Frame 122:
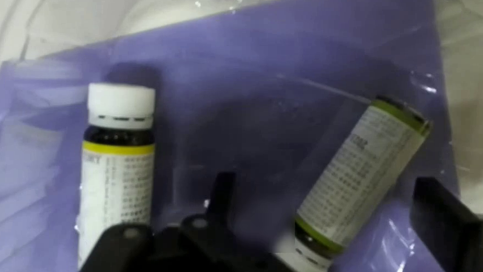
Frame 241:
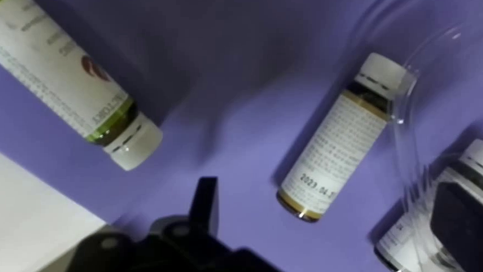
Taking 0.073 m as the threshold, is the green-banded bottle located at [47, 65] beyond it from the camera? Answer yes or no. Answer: Yes.
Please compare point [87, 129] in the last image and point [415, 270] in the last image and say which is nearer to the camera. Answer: Point [87, 129] in the last image, by the look of it.
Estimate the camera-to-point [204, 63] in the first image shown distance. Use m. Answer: Its depth is about 0.157 m.
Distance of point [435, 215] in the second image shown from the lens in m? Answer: Estimated at 0.155 m.
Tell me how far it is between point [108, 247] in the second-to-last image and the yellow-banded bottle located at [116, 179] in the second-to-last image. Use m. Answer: About 0.034 m apart.
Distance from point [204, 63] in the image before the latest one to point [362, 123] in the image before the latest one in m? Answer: It's about 0.067 m.
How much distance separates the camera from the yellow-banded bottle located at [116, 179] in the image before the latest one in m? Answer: Maybe 0.135 m.
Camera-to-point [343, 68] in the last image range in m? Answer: Its depth is about 0.184 m.
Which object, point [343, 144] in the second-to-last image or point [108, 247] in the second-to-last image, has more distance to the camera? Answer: Point [343, 144] in the second-to-last image, by depth.
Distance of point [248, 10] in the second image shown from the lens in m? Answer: 0.169 m, roughly.
